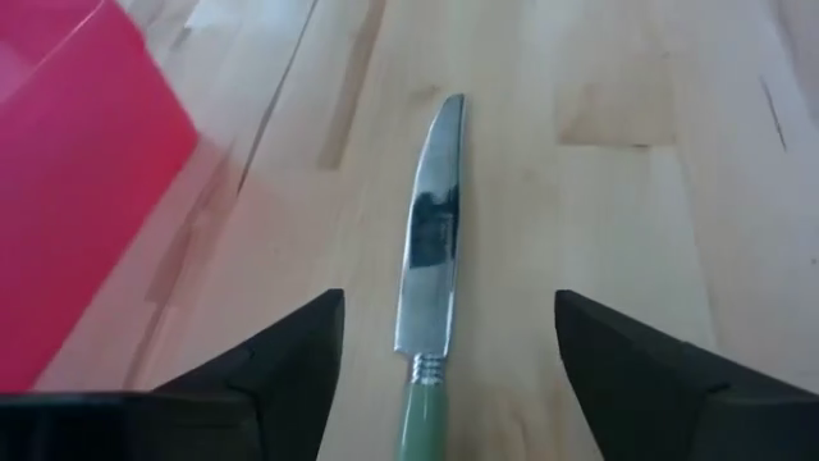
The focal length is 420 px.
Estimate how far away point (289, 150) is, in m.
0.187
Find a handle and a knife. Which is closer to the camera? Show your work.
Handle: at (422, 437), depth ≈ 11.8 cm
Knife: at (430, 247), depth ≈ 14.4 cm
Compare the depths: 11.8 < 14.4
Closer to the camera: handle
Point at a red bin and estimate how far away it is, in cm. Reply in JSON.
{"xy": [97, 133], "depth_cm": 15.0}
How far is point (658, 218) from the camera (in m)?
0.140
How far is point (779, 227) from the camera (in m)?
0.132
